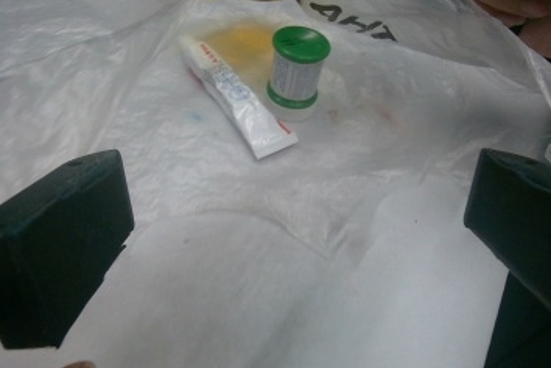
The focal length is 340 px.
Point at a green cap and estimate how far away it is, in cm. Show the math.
Position in the image: (301, 44)
Opposite edges: (274, 45), (329, 45)
Size in the image = 329 - 274 = 55 px
Real size ~ 3.8 cm
Depth = focal length * real size / size in the image = 340 * 3.8 / 55 = 23.5 cm
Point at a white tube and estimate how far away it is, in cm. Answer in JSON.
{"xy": [268, 136], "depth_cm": 23.4}
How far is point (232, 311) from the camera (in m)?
0.17
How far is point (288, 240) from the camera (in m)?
0.20
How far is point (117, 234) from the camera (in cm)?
7.6
